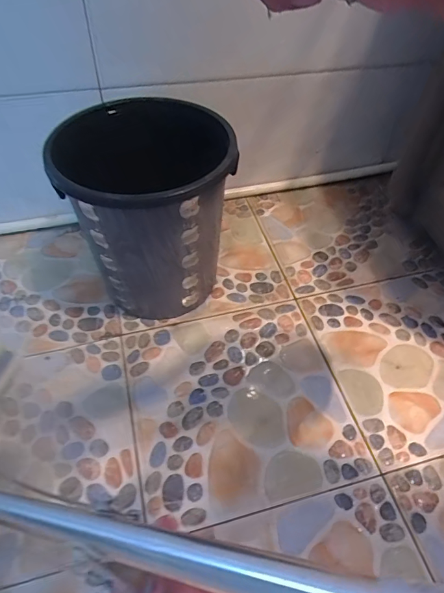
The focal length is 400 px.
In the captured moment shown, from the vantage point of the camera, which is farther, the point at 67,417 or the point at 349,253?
the point at 349,253

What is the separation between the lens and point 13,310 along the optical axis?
0.688 m

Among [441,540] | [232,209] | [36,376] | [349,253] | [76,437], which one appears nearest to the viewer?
[441,540]

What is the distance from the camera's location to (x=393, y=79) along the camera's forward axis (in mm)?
788

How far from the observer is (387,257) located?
0.771 meters

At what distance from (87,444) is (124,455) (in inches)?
2.08

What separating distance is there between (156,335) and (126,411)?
0.432ft

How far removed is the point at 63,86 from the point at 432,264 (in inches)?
27.77

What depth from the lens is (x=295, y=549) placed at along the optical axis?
0.466 m

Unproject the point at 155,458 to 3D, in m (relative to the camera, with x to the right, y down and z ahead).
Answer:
(-0.087, 0.212, 0.532)

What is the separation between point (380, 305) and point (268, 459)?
1.094 feet

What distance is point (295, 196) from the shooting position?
0.891 meters

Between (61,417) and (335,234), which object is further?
(335,234)

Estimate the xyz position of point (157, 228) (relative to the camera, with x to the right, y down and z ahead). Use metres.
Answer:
(-0.080, -0.084, 0.502)

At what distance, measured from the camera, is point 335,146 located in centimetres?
87.5

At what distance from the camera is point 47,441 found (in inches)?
21.35

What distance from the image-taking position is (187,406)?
0.577 meters

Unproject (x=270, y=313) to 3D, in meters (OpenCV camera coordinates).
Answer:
(0.082, 0.029, 0.686)

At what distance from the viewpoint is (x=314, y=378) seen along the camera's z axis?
606 mm

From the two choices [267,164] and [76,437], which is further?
[267,164]

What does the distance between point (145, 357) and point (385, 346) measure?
37.8 cm

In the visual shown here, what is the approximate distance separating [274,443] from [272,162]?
1.936ft

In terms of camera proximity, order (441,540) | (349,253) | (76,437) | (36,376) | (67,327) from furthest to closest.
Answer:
(349,253) → (67,327) → (36,376) → (76,437) → (441,540)
